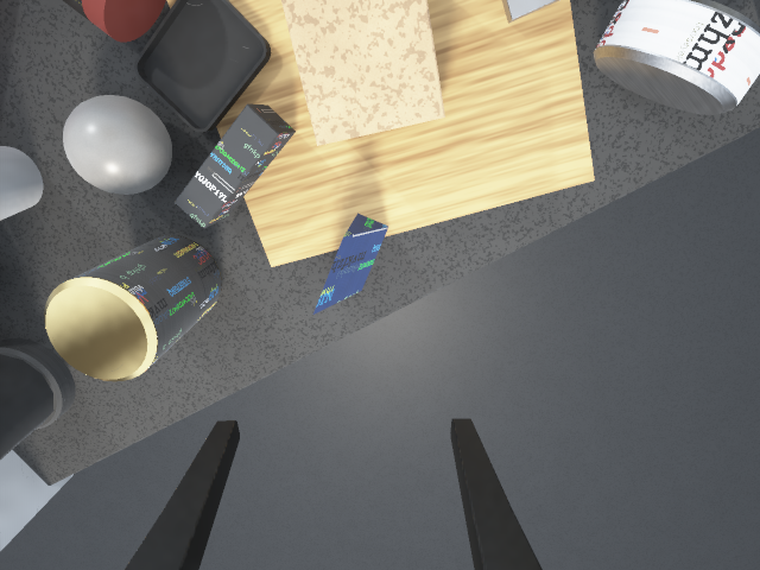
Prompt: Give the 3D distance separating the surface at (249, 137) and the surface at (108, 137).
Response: 87 mm

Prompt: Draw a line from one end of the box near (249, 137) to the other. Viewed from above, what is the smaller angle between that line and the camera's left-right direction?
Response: 47 degrees

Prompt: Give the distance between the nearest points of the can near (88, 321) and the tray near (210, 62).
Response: 86 mm

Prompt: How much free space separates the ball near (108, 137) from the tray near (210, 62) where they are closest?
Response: 11 mm

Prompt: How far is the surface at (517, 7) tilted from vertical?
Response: 89 degrees

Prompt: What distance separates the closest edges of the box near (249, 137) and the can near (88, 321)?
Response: 34 mm

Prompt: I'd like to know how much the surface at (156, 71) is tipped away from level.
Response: 0 degrees

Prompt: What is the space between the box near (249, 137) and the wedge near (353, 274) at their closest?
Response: 74 mm

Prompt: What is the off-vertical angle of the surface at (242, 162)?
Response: 90 degrees

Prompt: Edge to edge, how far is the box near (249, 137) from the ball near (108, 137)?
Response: 20 mm

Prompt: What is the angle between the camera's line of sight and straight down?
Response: 21 degrees

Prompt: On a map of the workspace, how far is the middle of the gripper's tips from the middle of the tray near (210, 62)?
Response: 185 mm

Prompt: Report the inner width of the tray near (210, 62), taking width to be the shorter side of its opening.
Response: 61 mm

